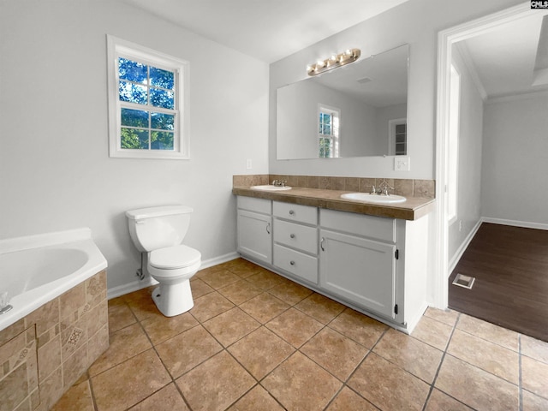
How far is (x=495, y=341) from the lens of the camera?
1.61 meters

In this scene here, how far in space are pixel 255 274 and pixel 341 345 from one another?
123 cm

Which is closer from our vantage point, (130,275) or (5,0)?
(5,0)

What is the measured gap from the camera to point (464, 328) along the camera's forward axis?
1.74 metres

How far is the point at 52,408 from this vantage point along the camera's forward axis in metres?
1.17

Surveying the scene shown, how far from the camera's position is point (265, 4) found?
82.7 inches

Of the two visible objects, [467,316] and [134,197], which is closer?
[467,316]

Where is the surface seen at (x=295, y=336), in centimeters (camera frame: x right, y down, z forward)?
(14, 84, 167)

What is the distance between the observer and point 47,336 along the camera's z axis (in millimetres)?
1164

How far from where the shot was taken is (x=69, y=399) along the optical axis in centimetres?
122

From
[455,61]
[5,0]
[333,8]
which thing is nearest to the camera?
[5,0]

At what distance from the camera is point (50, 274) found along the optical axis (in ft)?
5.54

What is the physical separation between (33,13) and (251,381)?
2636 millimetres

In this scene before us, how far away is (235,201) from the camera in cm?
303

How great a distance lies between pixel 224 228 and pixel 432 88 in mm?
2311

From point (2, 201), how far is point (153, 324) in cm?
124

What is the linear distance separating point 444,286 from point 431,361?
0.72 m

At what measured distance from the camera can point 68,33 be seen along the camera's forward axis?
1.84 m

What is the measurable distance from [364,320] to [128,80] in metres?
2.69

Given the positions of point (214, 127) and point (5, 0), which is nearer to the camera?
point (5, 0)

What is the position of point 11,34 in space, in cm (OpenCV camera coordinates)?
(-165, -108, 163)

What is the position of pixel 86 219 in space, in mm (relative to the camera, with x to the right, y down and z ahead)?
(-1449, 109, 2010)

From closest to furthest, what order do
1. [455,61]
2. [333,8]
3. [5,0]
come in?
[5,0] < [333,8] < [455,61]
